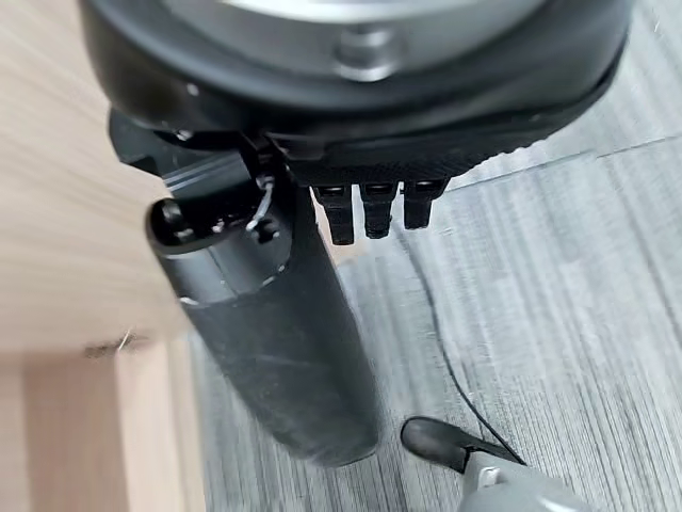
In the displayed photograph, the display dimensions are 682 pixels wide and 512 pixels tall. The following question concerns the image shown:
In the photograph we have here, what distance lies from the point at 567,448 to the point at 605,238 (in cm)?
35.0

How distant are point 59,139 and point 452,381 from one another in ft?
1.928

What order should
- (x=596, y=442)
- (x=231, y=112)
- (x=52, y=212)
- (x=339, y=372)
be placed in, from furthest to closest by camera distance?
(x=596, y=442), (x=52, y=212), (x=339, y=372), (x=231, y=112)

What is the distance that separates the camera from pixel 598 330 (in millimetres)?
525

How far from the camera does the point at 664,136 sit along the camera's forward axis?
549 millimetres

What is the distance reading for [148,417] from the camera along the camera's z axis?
22.78 inches

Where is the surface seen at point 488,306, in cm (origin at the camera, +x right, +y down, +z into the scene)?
(26.2, 7.0, 56.8)

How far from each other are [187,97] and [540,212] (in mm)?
655

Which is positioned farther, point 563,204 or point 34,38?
point 563,204

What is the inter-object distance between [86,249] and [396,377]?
1.651ft

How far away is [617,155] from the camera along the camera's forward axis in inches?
22.12

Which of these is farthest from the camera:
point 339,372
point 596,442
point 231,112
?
point 596,442

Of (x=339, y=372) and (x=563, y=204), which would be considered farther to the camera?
(x=563, y=204)

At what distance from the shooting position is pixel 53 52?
0.108 meters

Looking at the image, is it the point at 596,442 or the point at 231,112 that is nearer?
the point at 231,112

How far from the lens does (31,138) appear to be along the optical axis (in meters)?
0.134

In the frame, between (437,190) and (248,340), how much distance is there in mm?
69

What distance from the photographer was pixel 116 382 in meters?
0.596

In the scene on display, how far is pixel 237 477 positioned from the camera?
2.027ft

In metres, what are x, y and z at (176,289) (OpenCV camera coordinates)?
(-0.033, 0.005, 0.065)

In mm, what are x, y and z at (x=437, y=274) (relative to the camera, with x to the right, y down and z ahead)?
(180, 15, 594)

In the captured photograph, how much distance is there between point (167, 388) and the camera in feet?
1.915

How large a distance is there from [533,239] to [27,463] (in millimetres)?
1023
